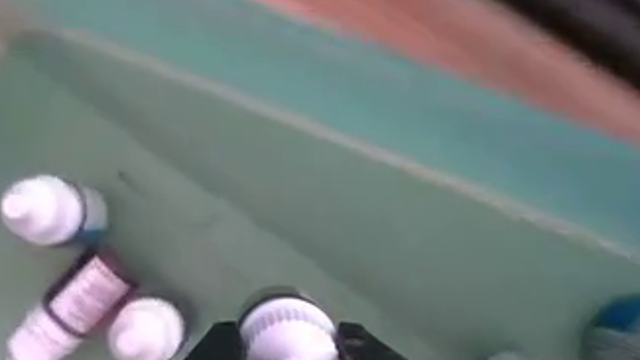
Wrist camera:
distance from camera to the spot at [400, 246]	201mm
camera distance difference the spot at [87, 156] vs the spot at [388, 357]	107mm
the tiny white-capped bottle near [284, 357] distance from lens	99mm
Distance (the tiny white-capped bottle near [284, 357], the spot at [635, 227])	145mm
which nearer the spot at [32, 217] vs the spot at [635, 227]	The spot at [32, 217]
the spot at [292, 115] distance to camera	203mm
